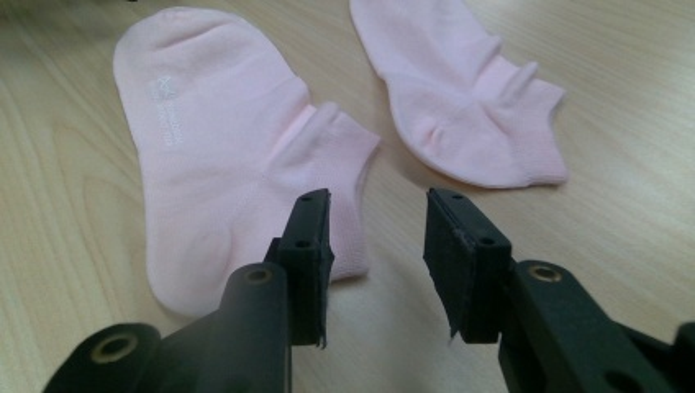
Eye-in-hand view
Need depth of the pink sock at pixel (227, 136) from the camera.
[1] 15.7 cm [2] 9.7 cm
1
